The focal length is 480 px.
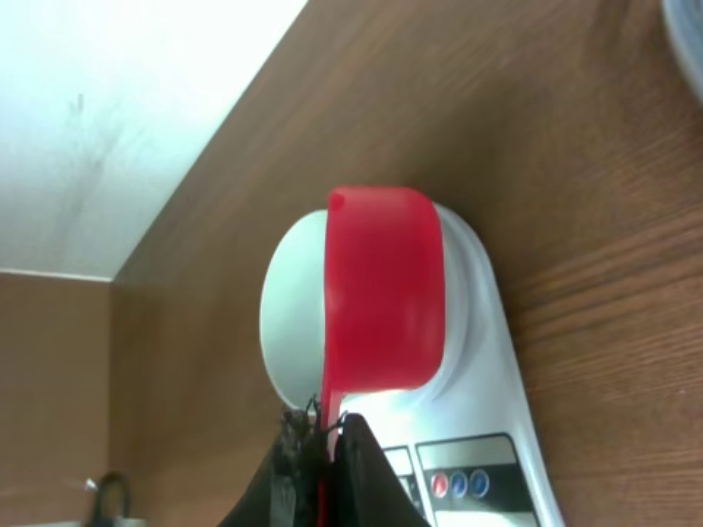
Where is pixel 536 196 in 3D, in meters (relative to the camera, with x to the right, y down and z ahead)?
(0.106, -0.038, 0.275)

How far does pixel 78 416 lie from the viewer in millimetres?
886

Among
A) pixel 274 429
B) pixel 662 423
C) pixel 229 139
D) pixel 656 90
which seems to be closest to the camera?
pixel 662 423

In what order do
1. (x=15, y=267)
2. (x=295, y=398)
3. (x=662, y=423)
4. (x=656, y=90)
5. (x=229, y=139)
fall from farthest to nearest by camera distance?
(x=15, y=267), (x=229, y=139), (x=295, y=398), (x=656, y=90), (x=662, y=423)

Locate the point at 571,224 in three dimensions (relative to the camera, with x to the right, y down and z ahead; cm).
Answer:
(11.8, -2.1, 25.8)

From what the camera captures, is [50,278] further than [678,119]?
Yes

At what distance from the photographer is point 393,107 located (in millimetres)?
382

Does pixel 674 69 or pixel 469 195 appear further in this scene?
pixel 469 195

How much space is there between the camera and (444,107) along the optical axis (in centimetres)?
34.0

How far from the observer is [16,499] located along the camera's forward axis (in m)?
0.779

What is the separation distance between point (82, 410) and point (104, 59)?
26.60 inches

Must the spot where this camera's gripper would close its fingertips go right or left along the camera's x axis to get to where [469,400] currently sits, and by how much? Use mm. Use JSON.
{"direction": "right", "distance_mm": 69}

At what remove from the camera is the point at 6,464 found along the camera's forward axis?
2.592ft

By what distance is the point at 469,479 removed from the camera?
0.863 ft

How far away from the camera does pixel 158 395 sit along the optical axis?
2.324 feet

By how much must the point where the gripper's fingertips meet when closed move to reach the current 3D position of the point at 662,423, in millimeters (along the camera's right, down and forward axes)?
(142, 36, 119)

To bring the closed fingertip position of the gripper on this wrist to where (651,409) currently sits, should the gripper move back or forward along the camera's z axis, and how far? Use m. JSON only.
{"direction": "forward", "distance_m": 0.124}

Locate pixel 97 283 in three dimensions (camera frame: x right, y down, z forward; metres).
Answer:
(-0.559, 0.043, 1.021)

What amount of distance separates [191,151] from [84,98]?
6.28 inches

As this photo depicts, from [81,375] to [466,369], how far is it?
902 millimetres

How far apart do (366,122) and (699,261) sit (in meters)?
0.266

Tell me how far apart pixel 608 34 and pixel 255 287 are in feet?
1.272

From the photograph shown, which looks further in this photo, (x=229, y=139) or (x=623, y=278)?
(x=229, y=139)

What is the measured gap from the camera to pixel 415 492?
292 millimetres

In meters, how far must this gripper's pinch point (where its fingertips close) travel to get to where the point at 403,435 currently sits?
0.220

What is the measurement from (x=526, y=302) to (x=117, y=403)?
0.836 metres

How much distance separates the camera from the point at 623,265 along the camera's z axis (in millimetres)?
236
